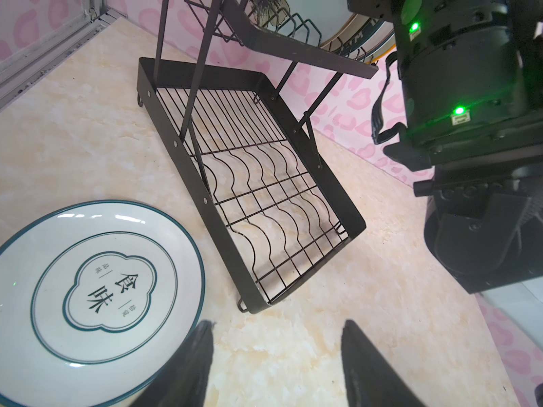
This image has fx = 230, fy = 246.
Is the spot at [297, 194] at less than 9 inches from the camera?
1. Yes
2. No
2. No
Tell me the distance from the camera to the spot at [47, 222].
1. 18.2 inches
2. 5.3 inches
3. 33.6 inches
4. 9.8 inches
4. 9.8 inches
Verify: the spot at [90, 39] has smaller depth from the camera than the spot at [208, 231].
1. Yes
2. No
2. No
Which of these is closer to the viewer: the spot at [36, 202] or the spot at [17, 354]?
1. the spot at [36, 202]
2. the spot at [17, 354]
2. the spot at [17, 354]
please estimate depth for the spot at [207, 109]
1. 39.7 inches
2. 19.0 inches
2. 19.0 inches
